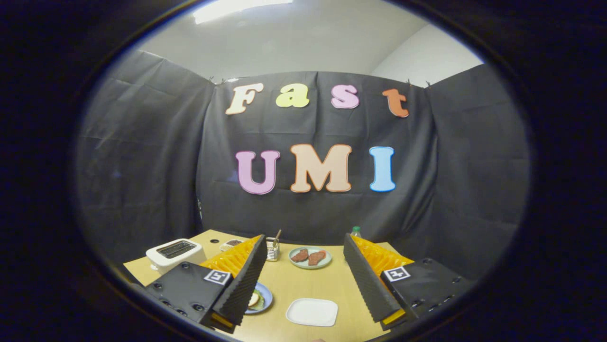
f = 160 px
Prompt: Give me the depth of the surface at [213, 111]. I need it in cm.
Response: 98.0

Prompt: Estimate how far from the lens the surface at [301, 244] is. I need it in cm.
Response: 90.8

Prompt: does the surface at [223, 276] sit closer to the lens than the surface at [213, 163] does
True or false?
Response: True.

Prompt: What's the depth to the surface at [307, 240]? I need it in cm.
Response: 90.7

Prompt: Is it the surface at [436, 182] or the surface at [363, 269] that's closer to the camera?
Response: surface at [363, 269]

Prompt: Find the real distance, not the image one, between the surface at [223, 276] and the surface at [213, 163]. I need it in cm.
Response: 111.7

